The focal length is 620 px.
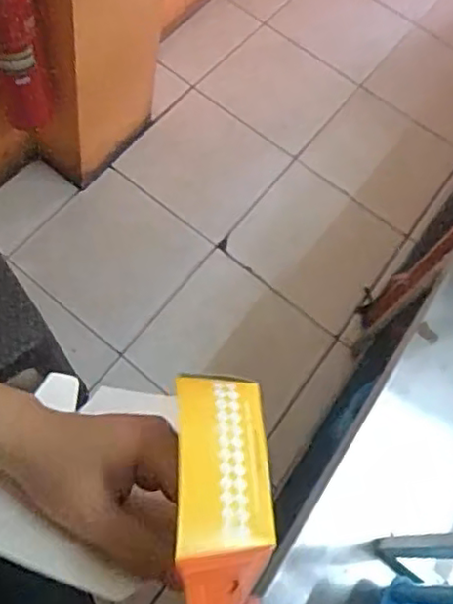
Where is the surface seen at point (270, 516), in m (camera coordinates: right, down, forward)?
(0.020, 0.102, 0.325)

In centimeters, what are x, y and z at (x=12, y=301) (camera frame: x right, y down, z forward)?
(-39.9, -0.5, 114.3)

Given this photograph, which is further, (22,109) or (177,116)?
(177,116)

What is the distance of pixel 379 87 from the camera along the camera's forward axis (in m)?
2.033

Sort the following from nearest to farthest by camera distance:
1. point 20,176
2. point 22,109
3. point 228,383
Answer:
1. point 228,383
2. point 22,109
3. point 20,176

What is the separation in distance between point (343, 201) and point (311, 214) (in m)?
0.118

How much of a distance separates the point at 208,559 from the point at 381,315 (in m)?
1.265

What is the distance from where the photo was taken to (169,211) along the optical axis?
1750mm

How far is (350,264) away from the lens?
5.750 ft

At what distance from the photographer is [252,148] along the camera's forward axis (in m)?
1.870

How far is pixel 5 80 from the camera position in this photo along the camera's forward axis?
1259 millimetres

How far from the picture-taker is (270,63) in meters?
1.998

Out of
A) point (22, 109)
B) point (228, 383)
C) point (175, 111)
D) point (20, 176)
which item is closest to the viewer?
point (228, 383)

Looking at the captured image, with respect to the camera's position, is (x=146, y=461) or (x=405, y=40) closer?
(x=146, y=461)

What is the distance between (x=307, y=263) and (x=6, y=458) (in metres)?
1.404

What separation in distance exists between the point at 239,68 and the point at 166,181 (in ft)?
1.582

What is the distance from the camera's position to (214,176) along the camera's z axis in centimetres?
180.9

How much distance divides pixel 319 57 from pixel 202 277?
36.01 inches

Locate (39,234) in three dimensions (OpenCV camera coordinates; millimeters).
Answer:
(-501, -183, 1629)

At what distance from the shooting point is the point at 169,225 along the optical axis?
1727 mm

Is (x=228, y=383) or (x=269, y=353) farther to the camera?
(x=269, y=353)

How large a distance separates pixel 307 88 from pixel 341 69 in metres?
0.155

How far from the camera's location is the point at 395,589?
65.6 cm
